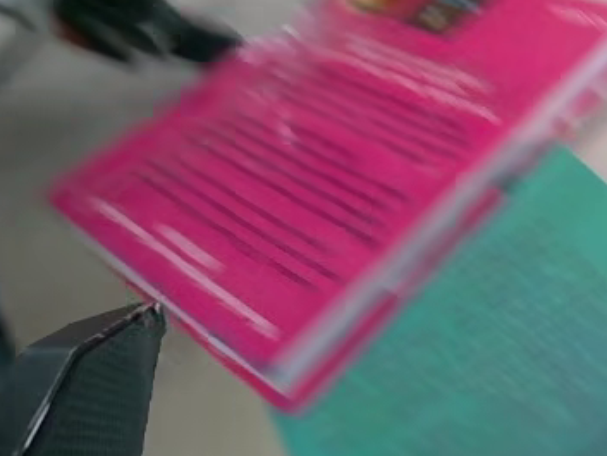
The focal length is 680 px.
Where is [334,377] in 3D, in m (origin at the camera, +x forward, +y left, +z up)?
(0.253, -0.012, -0.056)

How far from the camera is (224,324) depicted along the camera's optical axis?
251 millimetres

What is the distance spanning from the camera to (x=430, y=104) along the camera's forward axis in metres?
0.308

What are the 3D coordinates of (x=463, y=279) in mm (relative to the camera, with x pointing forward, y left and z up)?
(263, -63, -20)

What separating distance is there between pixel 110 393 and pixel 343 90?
272mm

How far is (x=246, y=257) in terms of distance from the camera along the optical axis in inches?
10.84

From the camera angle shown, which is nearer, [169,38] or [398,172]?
[398,172]

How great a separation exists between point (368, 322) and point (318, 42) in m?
0.180

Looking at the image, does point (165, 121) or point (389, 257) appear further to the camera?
point (165, 121)

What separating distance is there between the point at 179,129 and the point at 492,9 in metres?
0.170

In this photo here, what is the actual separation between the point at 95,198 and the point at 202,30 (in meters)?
0.131

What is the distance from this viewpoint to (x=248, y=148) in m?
0.327

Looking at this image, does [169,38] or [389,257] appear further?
[169,38]

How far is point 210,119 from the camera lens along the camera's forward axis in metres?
0.353

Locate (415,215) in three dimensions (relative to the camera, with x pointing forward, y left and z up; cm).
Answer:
(26.5, -4.4, 0.5)

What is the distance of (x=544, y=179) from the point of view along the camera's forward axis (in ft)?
0.946

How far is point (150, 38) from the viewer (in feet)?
1.261

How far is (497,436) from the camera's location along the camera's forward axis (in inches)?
8.48

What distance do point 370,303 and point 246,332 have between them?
48 millimetres

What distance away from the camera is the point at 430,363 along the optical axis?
24.2 cm
